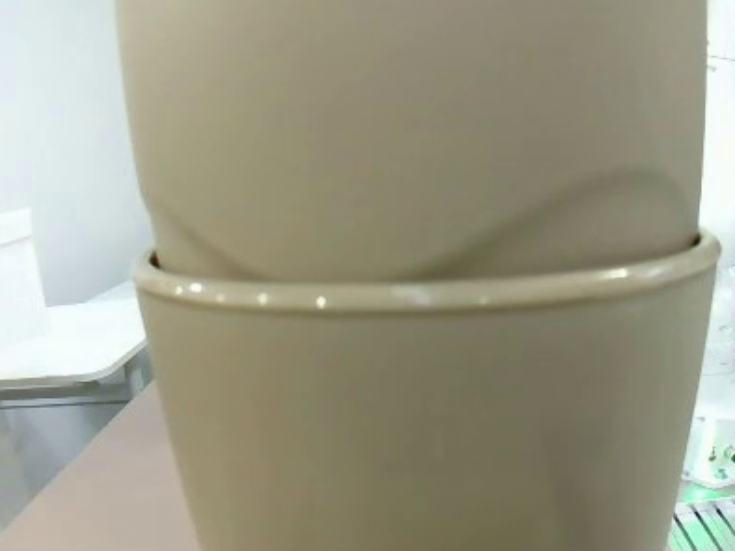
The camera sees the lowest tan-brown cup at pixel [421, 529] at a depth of 6.7 cm.
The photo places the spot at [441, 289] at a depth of 6.0 cm.
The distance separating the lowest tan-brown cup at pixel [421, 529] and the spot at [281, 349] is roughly 2.4 cm.
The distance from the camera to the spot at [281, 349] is 6.4 cm.
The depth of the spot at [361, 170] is 6.0 cm.
